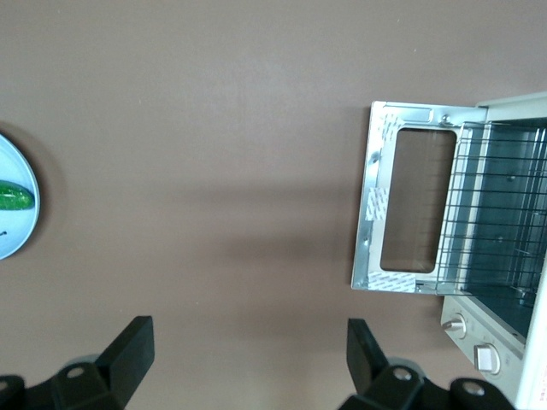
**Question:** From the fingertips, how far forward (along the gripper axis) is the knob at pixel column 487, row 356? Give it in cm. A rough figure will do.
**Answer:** around 24 cm

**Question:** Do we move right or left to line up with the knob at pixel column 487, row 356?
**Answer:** right

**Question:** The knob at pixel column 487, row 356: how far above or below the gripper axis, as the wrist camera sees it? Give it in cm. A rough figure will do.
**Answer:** down by 17 cm

